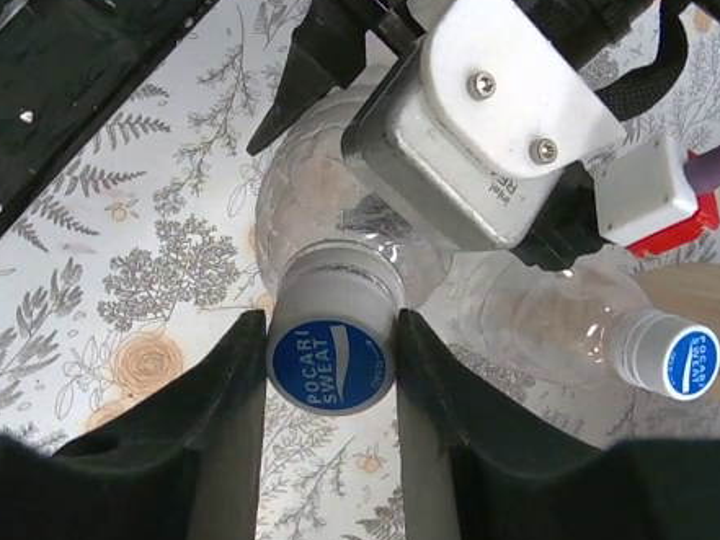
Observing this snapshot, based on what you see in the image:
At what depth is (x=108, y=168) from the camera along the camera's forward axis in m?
0.35

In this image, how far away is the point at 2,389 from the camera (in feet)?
1.14

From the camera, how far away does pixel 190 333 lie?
15.04 inches

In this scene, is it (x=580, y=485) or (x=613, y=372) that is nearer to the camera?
(x=580, y=485)

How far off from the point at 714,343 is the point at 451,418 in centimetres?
19.9

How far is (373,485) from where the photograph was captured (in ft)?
1.45

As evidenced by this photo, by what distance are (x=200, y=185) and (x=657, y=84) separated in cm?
26.5

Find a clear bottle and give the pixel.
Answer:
(304, 191)

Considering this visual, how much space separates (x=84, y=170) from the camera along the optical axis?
348 mm

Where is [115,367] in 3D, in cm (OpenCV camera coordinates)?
(-14.2, 5.7, 36.8)

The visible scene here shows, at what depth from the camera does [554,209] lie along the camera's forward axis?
146 mm

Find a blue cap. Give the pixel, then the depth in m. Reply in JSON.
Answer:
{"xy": [332, 361], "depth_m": 0.137}

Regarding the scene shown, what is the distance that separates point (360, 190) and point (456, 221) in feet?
0.11

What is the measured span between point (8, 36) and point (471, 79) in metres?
0.30

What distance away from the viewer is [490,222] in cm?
13.7

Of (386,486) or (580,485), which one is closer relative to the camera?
(580,485)

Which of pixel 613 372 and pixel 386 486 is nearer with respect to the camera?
pixel 613 372

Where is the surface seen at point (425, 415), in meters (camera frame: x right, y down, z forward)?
(0.009, 0.020, 0.088)

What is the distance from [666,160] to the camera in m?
0.13
